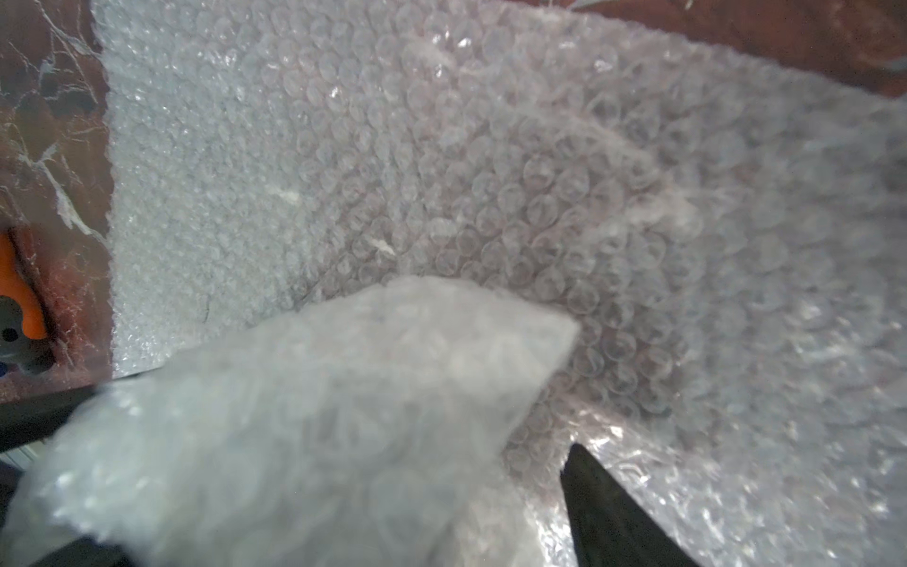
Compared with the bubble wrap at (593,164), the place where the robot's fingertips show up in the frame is lower.
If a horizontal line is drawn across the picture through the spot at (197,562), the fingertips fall above it.
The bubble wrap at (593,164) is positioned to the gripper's right.
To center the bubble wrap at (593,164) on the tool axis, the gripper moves 4.5 cm right and 7.4 cm up.
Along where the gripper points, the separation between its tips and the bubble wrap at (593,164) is 4.0 cm.
